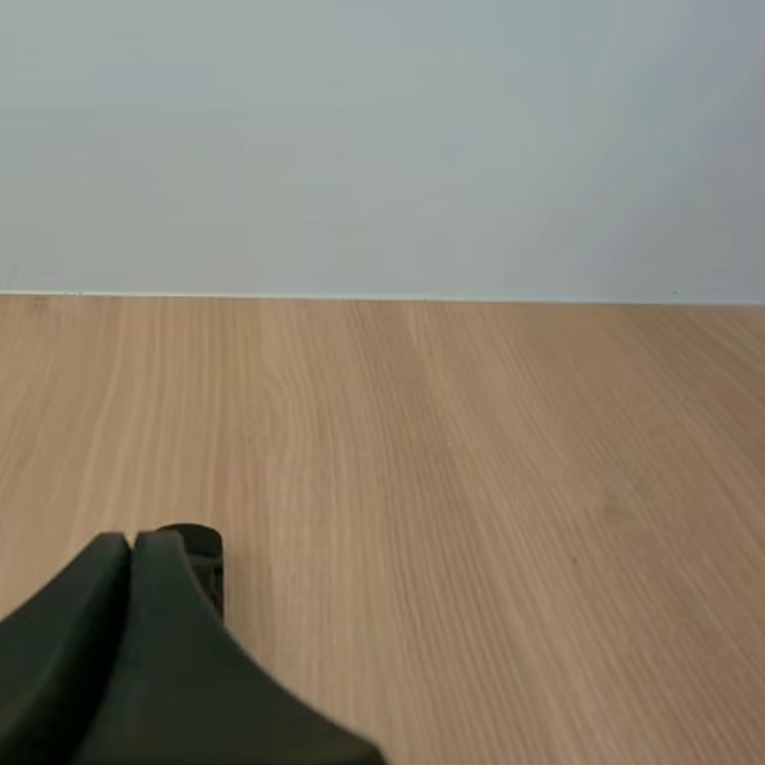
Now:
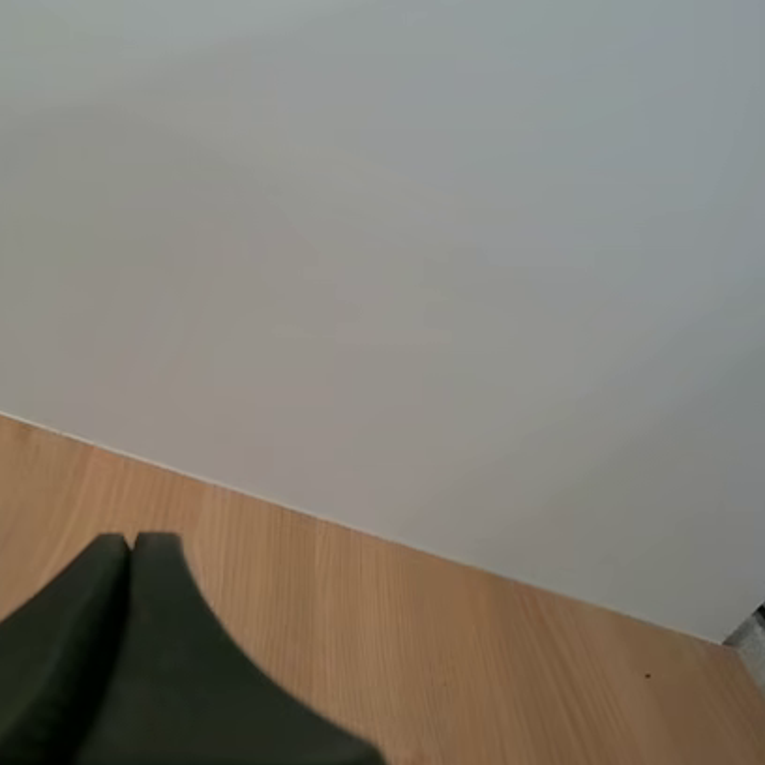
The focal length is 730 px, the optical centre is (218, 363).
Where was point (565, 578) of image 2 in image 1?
[713, 282]
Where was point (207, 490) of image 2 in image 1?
[263, 305]
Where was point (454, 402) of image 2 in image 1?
[524, 91]
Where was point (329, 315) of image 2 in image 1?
[340, 27]
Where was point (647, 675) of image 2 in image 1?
out of view
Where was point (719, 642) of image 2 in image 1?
out of view
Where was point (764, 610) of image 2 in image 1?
out of view
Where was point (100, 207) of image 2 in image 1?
out of view
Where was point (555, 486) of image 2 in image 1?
[676, 163]
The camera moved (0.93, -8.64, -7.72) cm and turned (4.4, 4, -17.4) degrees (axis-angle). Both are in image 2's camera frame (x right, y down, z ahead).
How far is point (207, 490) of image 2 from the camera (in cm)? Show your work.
Match in image 1: (263, 305)
Lens distortion: small
Corrected for the turn = (263, 305) rotated by (-4.4, -4, 17.4) degrees = (219, 369)
Disparity in y = 369 - 490 = -121 px
Pixels from centre = 369 - 363 = 6 px
Depth = (focal length * move down - pixels from centre * move ahead) / disparity = (730 * (-8.64) - 6 * (-7.72)) / (-121) = (-6307.2 - (-46.32)) / (-121) = -6260.88 / (-121) = 51.7 cm
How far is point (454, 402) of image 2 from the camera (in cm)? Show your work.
Match in image 1: (524, 91)
Lens distortion: small
Corrected for the turn = (524, 91) rotated by (-4.4, -4, 17.4) degrees = (516, 250)
Disparity in y = 250 - 402 = -152 px
Pixels from centre = 250 - 363 = -113 px
Depth = (focal length * move down - pixels from centre * move ahead) / disparity = (730 * (-8.64) - (-113) * (-7.72)) / (-152) = (-6307.2 - 872.36) / (-152) = -7179.56 / (-152) = 47.2 cm
